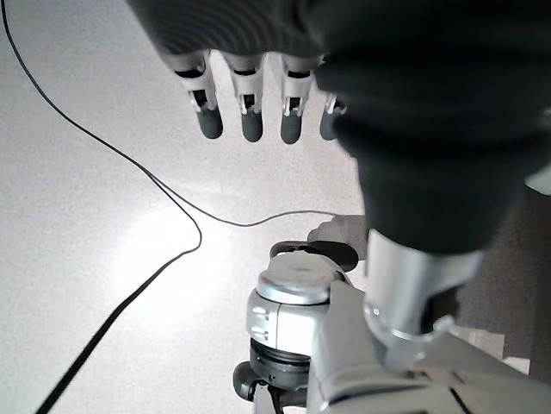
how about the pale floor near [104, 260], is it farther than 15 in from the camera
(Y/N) Y
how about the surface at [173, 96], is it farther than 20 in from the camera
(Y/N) Y
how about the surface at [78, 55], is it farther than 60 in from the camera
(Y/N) N
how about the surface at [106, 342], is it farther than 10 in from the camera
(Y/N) Y
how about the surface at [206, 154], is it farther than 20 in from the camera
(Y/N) Y
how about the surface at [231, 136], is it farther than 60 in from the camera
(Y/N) N
